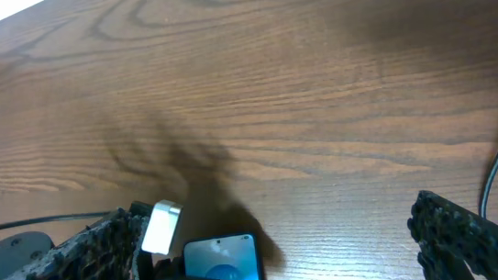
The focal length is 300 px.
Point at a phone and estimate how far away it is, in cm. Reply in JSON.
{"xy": [220, 258], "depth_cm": 29.1}
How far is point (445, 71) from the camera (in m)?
0.268
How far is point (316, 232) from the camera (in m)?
0.294
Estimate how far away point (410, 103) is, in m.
0.276
